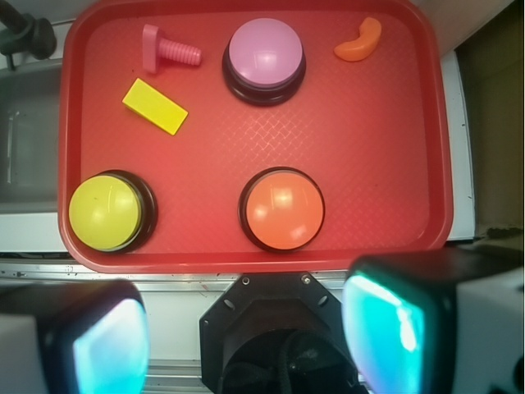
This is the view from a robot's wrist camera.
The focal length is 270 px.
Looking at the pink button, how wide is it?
7.1cm

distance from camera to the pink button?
25.0cm

